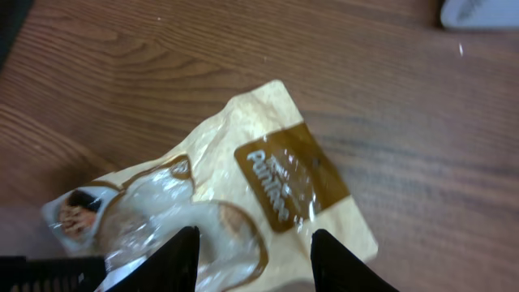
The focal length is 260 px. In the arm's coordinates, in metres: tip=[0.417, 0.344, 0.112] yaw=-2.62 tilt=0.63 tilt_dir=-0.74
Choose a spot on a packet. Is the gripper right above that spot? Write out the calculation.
Packet: at (246, 182)
Going straight down, the gripper lands at: (287, 215)
Error right in the picture ≈ -0.030 m
Error up in the picture ≈ 0.024 m
Picture right, in the arm's axes = (cos(yaw), sin(yaw)) = (cos(-2.62), sin(-2.62)) = (-0.867, -0.498)
Picture up, in the arm's axes = (-sin(yaw), cos(yaw)) = (0.498, -0.867)
Move = error right * picture right + error up * picture up = -0.030 * (-0.867, -0.498) + 0.024 * (0.498, -0.867) = (0.038, -0.006) m
Target = tip + move = (0.417, 0.344) + (0.038, -0.006) = (0.455, 0.338) m
Length of the move = sqrt(0.038^2 + (-0.006)^2) = 0.038 m
Lined up (within 0.02 m)? 0.038 >= 0.02, so no
